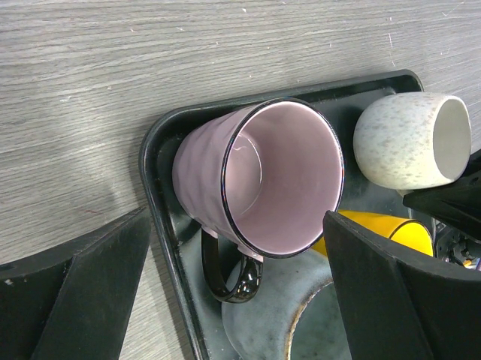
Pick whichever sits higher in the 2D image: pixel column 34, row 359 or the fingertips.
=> the fingertips
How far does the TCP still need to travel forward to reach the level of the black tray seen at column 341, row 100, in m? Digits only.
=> 0.178
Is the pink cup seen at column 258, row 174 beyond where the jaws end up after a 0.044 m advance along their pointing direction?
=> yes
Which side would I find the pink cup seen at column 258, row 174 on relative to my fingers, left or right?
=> right
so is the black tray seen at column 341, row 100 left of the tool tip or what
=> no
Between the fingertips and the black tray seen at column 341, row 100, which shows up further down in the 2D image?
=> the fingertips
